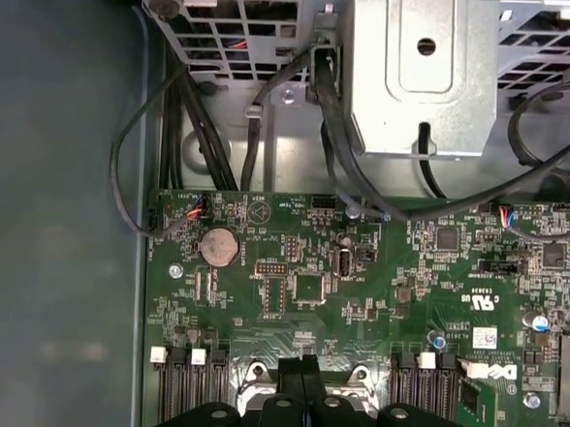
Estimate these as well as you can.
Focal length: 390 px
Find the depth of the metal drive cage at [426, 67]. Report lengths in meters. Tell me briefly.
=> Somewhere near 0.127 meters.
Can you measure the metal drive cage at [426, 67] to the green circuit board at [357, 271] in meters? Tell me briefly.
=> Approximately 0.114 meters.
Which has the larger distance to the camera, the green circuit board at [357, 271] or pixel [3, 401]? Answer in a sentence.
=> The green circuit board at [357, 271] is the farther one.
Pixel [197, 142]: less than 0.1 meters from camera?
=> No
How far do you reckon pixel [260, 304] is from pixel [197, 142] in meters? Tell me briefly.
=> Close to 0.099 meters.
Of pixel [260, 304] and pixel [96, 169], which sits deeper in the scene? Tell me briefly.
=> Pixel [260, 304].
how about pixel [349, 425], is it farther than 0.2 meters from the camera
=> No
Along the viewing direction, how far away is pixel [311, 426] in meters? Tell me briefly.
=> Maybe 0.106 meters.
